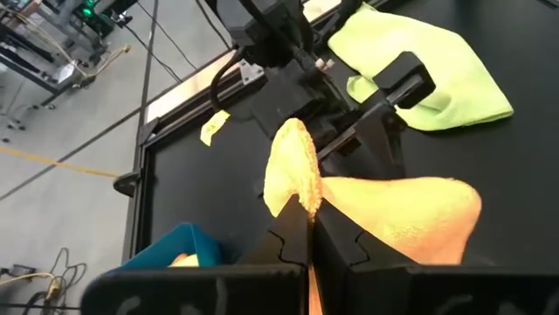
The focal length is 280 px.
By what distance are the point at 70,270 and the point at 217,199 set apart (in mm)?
2205

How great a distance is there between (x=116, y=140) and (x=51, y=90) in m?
2.081

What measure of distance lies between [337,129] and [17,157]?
190.39 inches

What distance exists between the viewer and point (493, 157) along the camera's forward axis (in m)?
0.316

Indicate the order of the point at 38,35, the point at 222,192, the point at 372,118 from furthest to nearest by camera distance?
the point at 38,35 > the point at 222,192 > the point at 372,118

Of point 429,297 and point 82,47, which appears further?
point 82,47

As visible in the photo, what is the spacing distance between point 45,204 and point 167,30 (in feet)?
7.316

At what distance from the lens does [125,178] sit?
598 millimetres

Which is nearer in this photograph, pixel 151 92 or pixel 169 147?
pixel 169 147

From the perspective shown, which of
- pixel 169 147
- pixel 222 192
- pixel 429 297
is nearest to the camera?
pixel 429 297

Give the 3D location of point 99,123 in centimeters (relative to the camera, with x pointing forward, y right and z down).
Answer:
(298.2, -194.3, -38.8)

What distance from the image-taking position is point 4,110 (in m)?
4.276

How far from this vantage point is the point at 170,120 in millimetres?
658

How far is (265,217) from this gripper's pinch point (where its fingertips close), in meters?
0.324

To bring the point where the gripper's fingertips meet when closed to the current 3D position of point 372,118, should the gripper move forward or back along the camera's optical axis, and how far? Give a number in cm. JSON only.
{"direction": "forward", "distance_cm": 11.4}

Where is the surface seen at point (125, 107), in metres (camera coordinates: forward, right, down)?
(2.875, -1.601, -0.544)

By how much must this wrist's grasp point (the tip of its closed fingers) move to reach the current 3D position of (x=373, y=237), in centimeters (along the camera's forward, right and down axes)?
(-3.9, 1.3, 0.0)

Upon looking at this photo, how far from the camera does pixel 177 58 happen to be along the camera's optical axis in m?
2.823

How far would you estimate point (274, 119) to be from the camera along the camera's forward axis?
215 mm

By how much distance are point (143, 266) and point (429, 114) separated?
1.513 ft

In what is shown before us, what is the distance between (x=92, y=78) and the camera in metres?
3.698

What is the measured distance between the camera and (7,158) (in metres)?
3.759

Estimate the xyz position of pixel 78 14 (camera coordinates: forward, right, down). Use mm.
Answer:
(4097, -2984, -2137)

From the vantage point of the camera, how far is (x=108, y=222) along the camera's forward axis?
207.7 cm

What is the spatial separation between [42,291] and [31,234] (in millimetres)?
767

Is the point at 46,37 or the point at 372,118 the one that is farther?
the point at 46,37

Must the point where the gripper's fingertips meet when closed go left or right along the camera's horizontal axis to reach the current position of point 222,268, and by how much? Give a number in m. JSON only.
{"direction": "left", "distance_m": 0.018}
